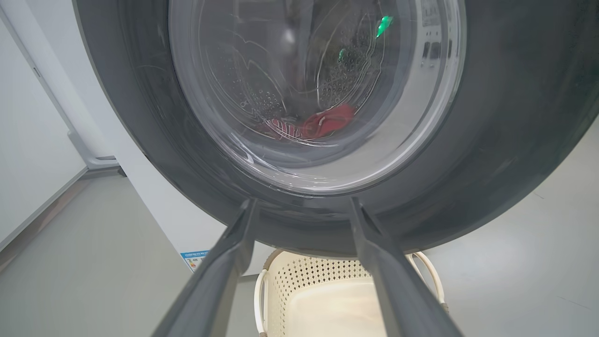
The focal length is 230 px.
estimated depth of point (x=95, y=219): 70.9 cm
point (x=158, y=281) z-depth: 52.1 cm
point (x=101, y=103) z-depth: 28.0 cm
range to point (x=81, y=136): 89.8 cm
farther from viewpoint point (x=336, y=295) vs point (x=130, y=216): Point (x=130, y=216)
